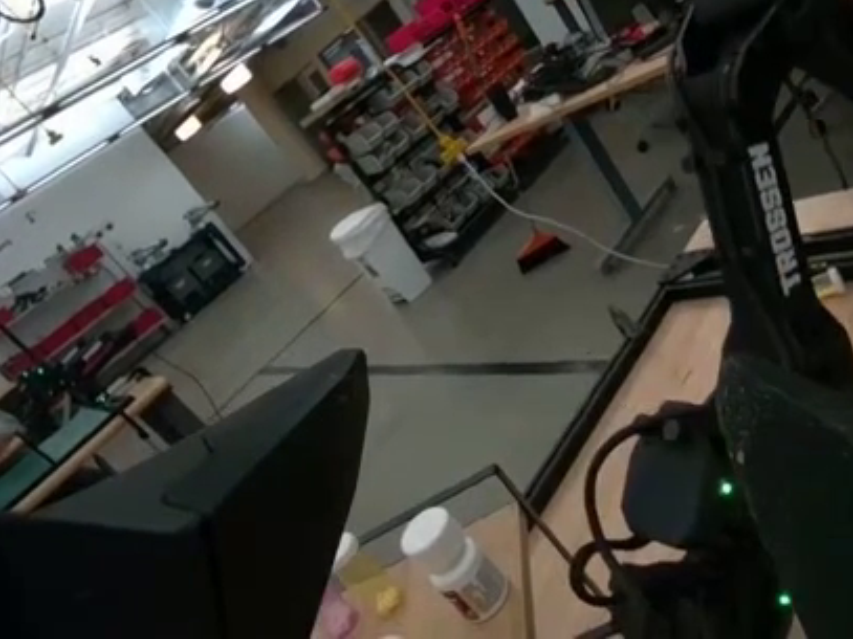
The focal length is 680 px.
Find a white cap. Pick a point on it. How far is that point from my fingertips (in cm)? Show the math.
Where the fingertips would meet: at (557, 386), depth ~ 11.0 cm
White cap: at (432, 535), depth ~ 39.0 cm
Forward = object depth - fingertip depth = 39.0 - 11.0 = 28.0 cm
Right of the fingertips ~ -4.6 cm
Down from the fingertips ~ 13.5 cm
Total distance = sqrt(forward**2 + right**2 + down**2) = sqrt(28.0**2 + (-4.6)**2 + 13.5**2) = 31.4 cm
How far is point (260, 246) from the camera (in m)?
4.85
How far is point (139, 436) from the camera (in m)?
2.41
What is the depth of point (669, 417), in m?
0.38
